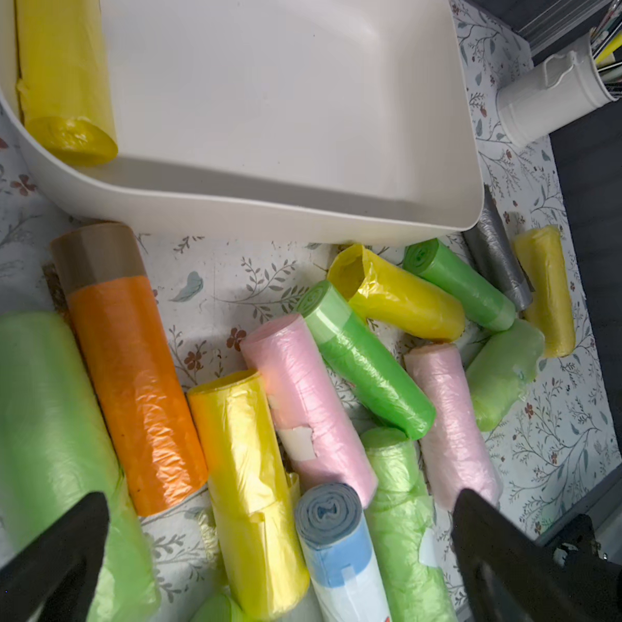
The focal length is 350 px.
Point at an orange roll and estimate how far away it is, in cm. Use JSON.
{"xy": [136, 387], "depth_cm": 18.4}
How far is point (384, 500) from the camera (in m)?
0.26
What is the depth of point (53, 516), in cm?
15.2
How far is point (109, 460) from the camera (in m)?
0.18
